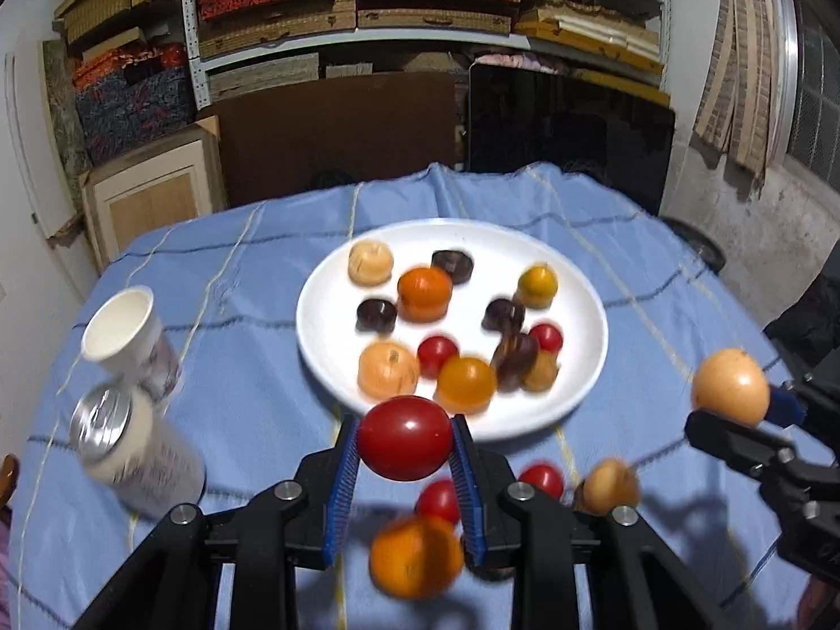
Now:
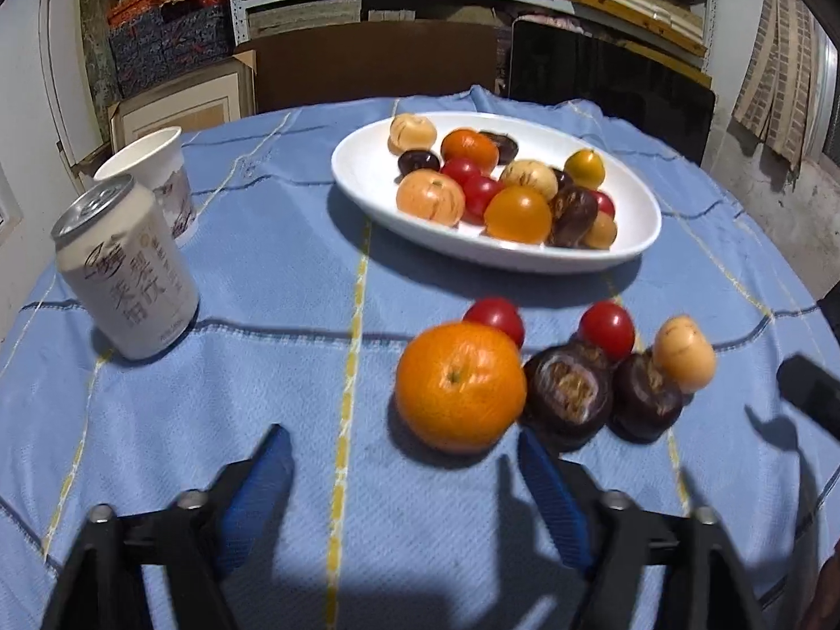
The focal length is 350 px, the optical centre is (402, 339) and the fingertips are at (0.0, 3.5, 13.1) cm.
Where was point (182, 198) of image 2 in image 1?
[167, 360]
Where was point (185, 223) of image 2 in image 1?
[174, 380]
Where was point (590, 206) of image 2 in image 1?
[531, 351]
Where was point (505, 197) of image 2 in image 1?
[455, 366]
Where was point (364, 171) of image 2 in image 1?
[325, 326]
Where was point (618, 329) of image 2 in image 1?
[547, 487]
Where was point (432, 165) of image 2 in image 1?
[389, 315]
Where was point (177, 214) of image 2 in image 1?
[166, 376]
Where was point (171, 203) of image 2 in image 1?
[159, 368]
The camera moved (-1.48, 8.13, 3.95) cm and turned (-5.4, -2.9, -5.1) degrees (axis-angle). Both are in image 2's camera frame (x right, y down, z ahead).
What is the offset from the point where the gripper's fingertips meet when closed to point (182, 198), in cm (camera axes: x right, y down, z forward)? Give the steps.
Match in image 1: (167, 360)
Lens distortion: too large to triangulate
Depth ≈ 20.3 cm
Right of the camera ≈ -16.1 cm
Down from the camera ≈ -10.3 cm
Offset = (right, down, depth) - fingertips = (-16.1, -10.3, 20.3) - (0.0, 3.5, 13.1) = (-16.1, -13.8, 7.2) cm
Between the fingers? no
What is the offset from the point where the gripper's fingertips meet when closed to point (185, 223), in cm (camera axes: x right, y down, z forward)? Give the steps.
Match in image 1: (174, 380)
Lens distortion: too large to triangulate
Depth ≈ 21.7 cm
Right of the camera ≈ -16.4 cm
Down from the camera ≈ -8.7 cm
Offset = (right, down, depth) - fingertips = (-16.4, -8.7, 21.7) - (0.0, 3.5, 13.1) = (-16.4, -12.2, 8.6) cm
Between the fingers? no
